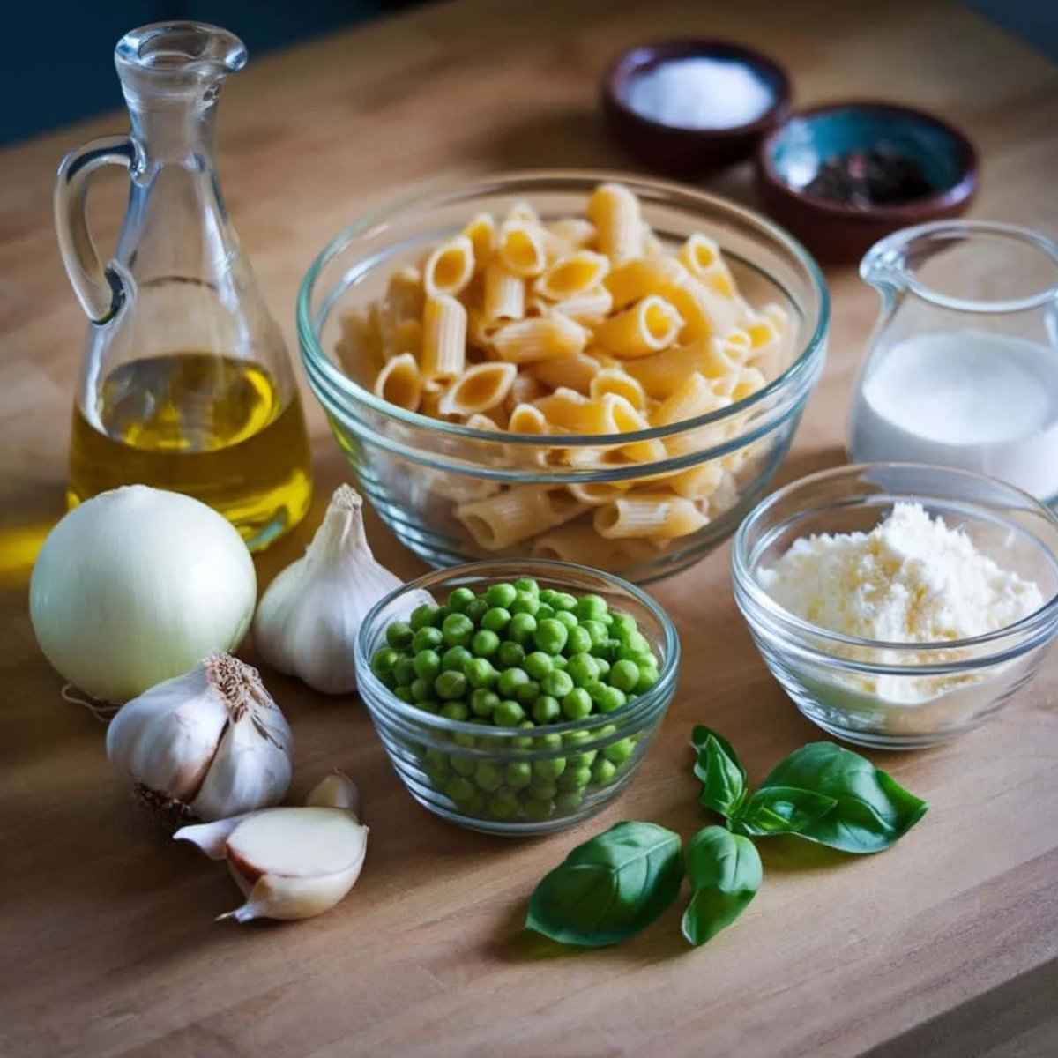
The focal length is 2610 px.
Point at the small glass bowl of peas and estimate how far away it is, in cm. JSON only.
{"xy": [517, 689], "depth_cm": 85.1}
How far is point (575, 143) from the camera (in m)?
1.265
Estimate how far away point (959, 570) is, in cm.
91.6
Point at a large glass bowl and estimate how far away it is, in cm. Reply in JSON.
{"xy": [492, 459], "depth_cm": 93.0}
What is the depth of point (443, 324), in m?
0.983
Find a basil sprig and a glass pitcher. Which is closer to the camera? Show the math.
Basil sprig: pixel (810, 795), depth: about 86.9 cm
Glass pitcher: pixel (178, 306), depth: about 95.7 cm
Comparison: 86.9 < 95.7
Closer: basil sprig
